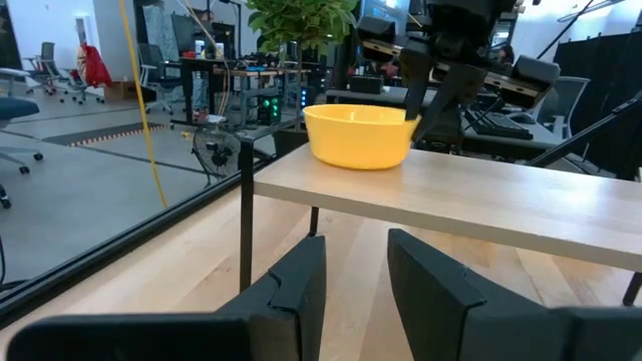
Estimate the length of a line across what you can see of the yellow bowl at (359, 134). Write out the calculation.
Actual size ≈ 9.8 cm
Opposite edges: (309, 136), (410, 136)
Size in the image = 410 - 309 = 101 px
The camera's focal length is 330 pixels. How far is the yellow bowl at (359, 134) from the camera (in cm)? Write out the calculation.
Depth = focal length · actual size / size in the image = 330 · 9.8 / 101 = 32.0 cm
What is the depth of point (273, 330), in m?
0.046
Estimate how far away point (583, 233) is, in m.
0.215
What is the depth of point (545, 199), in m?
0.269
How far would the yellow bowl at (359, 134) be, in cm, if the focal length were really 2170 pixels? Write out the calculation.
Depth = focal length · actual size / size in the image = 2170 · 9.8 / 101 = 210.6 cm
